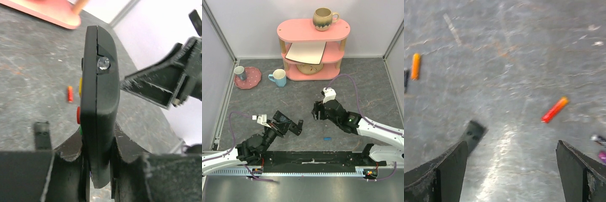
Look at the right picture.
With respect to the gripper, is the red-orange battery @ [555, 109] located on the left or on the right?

right

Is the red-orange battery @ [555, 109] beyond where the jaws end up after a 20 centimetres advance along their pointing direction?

nope

